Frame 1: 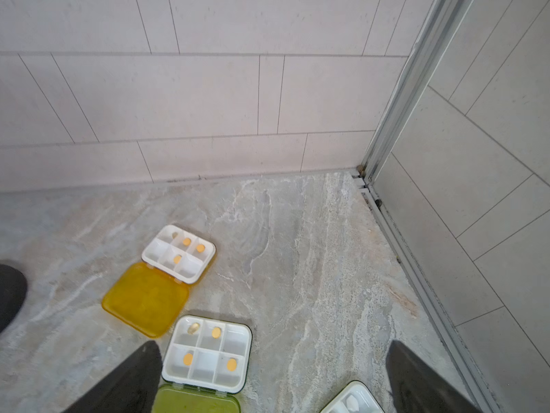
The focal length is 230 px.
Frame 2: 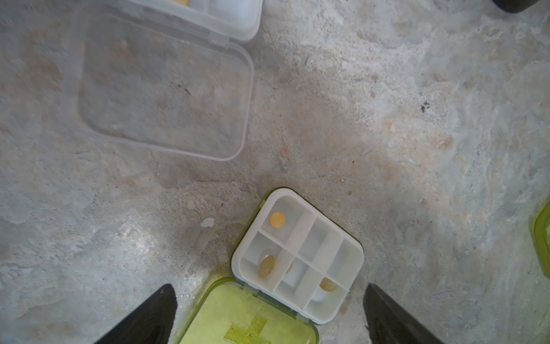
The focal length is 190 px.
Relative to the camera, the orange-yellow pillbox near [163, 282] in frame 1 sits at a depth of 31.6 centimeters.
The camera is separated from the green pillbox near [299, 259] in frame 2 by 15.7 centimeters.
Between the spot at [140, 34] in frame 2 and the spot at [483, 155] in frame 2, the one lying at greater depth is the spot at [483, 155] in frame 2.
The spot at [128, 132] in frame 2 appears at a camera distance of 12.2 centimeters.
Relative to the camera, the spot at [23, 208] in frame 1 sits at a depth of 38.3 centimeters.
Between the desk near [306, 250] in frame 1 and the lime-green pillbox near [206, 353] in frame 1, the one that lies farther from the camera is the desk.
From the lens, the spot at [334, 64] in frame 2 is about 15.9 centimeters away.
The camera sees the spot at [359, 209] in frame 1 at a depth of 43.7 centimeters.
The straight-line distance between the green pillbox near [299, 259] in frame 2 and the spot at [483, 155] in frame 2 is 23.7 centimeters.
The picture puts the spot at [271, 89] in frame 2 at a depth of 14.6 centimeters.
